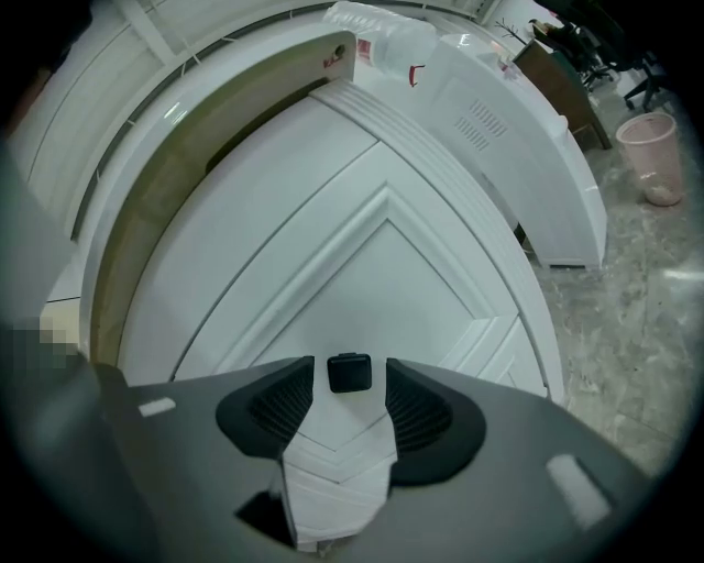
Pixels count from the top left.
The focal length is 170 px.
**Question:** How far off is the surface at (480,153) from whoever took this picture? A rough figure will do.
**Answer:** Approx. 39 centimetres

